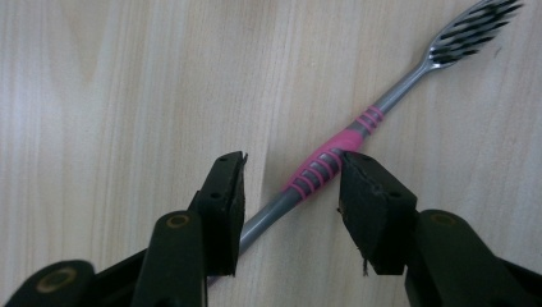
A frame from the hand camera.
Operator: At which pixel can you see the toothbrush, and how far away, in m?
Robot: (332, 160), 0.113 metres
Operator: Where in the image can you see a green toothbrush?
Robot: not visible
